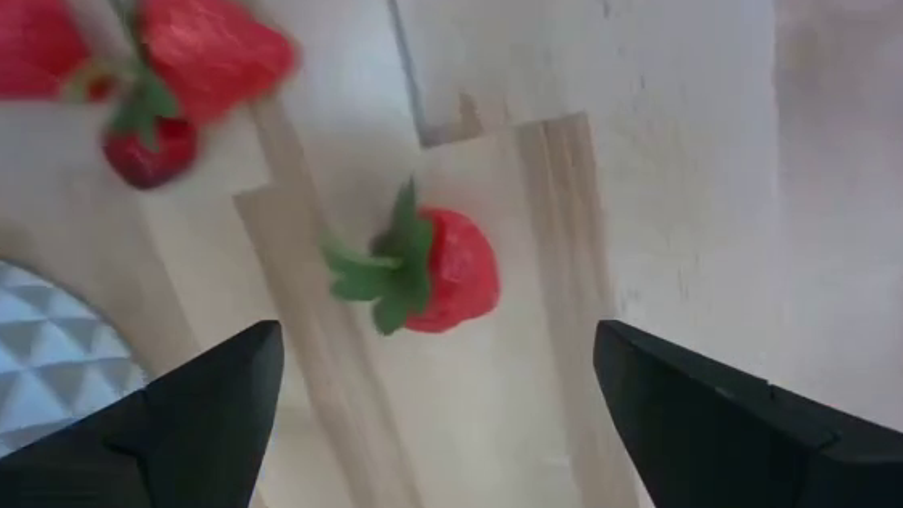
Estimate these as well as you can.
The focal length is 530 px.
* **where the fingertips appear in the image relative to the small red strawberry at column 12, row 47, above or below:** below
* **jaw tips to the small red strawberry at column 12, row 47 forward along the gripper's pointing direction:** 3.6 centimeters
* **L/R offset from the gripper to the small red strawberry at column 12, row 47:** left 10.3 centimeters
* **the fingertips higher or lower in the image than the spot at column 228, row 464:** higher
